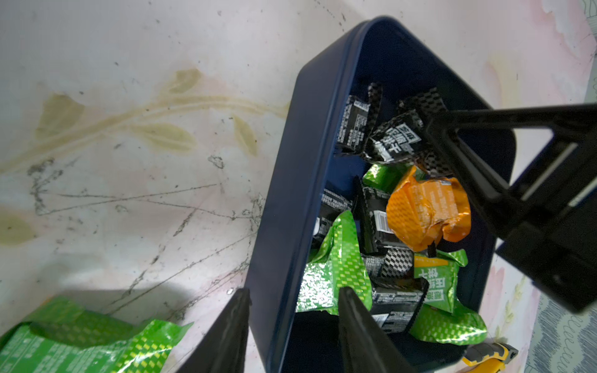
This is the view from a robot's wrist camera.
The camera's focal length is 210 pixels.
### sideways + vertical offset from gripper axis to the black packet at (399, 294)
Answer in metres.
right 0.08 m and down 0.06 m

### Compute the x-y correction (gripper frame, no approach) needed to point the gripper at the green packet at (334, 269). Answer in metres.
right 0.03 m and down 0.02 m

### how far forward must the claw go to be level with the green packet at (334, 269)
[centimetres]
3 cm

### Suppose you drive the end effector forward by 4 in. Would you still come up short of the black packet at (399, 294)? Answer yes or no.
no

